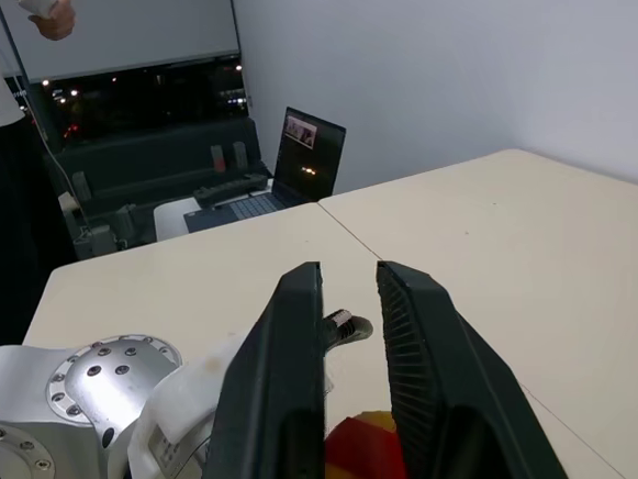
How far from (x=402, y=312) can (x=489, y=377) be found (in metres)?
0.02

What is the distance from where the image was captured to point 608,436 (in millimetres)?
281

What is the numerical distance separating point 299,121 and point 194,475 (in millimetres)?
953

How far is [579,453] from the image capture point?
27.3 cm

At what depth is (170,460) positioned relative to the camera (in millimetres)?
112

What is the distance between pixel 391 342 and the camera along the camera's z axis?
8.5cm

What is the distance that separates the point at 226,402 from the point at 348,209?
0.61m

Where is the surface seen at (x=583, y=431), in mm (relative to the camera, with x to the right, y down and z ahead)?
(173, 125, 286)

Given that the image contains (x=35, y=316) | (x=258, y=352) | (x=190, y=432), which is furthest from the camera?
(x=35, y=316)

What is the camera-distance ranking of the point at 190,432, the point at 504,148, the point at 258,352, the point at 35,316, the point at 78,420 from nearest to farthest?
the point at 258,352 < the point at 190,432 < the point at 78,420 < the point at 35,316 < the point at 504,148

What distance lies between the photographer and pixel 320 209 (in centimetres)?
65.4

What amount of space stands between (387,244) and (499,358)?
0.48 meters

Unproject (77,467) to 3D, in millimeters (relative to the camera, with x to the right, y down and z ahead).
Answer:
(-101, 95, 176)

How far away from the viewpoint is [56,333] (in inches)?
18.49

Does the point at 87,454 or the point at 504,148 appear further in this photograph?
the point at 504,148

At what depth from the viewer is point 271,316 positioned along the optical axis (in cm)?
7.2

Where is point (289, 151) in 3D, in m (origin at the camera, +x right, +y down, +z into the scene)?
(-0.073, -0.214, 1.051)

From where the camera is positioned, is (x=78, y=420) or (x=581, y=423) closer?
(x=78, y=420)

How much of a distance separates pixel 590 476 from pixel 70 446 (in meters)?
0.28

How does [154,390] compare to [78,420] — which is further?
[78,420]

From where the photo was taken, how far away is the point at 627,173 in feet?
2.06

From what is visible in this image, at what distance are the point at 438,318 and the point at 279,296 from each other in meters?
0.03

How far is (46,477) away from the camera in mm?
176
